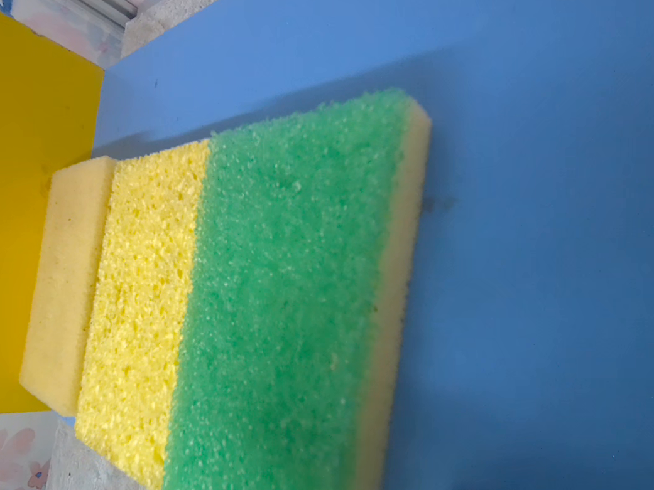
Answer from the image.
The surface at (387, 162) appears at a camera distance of 10.1 cm.
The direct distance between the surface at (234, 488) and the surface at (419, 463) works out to 4.9 cm.
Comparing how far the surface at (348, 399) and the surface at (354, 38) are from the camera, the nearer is the surface at (348, 399).
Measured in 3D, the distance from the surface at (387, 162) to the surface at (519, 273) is 3.7 cm.
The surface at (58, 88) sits 23.3 cm from the camera.
